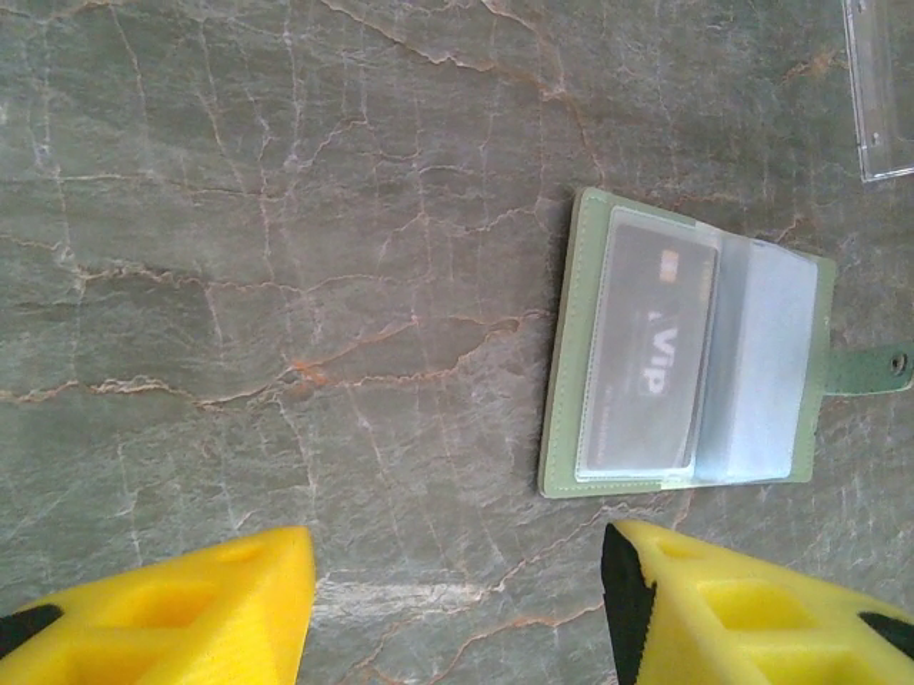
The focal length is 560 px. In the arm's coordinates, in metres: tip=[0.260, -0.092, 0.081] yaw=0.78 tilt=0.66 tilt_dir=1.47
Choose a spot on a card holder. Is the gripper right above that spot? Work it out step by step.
Card holder: at (684, 366)
Where the gripper would land: (326, 459)
Error right in the picture ≈ 0.134 m
Error up in the picture ≈ 0.019 m
Picture right, in the arm's axes = (cos(yaw), sin(yaw)) = (cos(0.78), sin(0.78)) = (0.711, 0.703)
Picture up, in the arm's axes = (-sin(yaw), cos(yaw)) = (-0.703, 0.711)
Move = error right * picture right + error up * picture up = 0.134 * (0.711, 0.703) + 0.019 * (-0.703, 0.711) = (0.082, 0.108) m
Goal = tip + move = (0.260, -0.092) + (0.082, 0.108) = (0.342, 0.016) m
Length of the move = sqrt(0.082^2 + 0.108^2) = 0.136 m
Lined up (within 0.02 m)? 0.136 >= 0.02, so no
